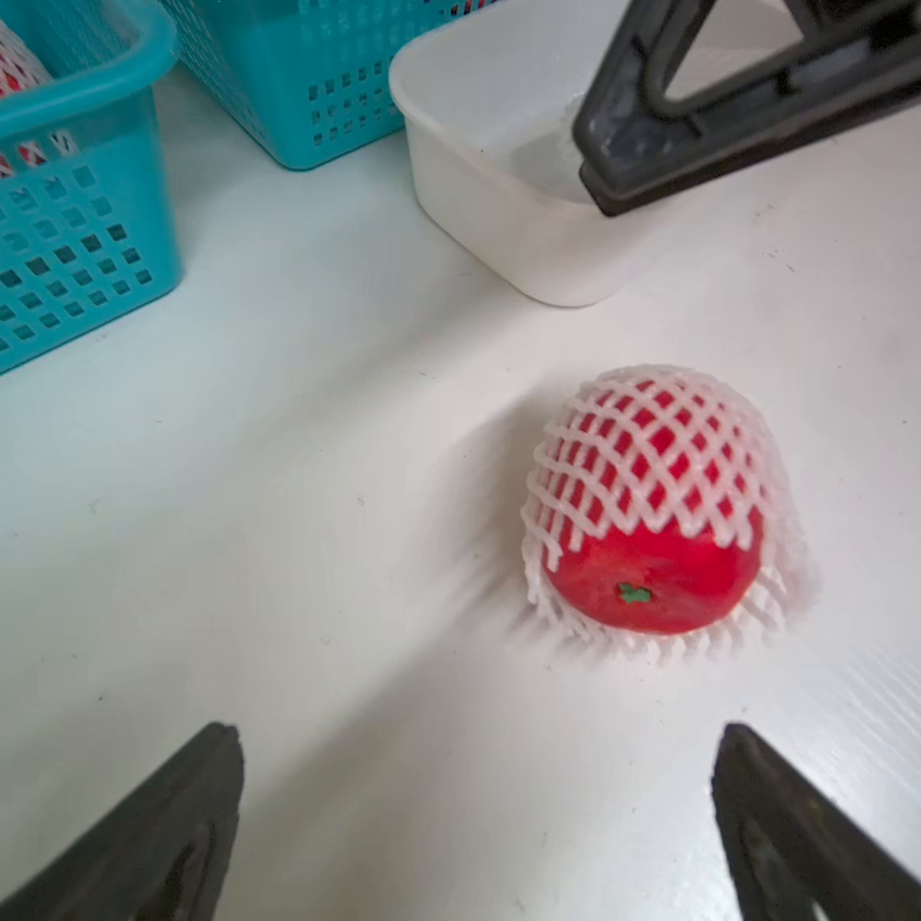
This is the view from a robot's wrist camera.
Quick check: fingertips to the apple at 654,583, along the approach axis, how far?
2.1 in
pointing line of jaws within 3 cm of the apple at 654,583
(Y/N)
N
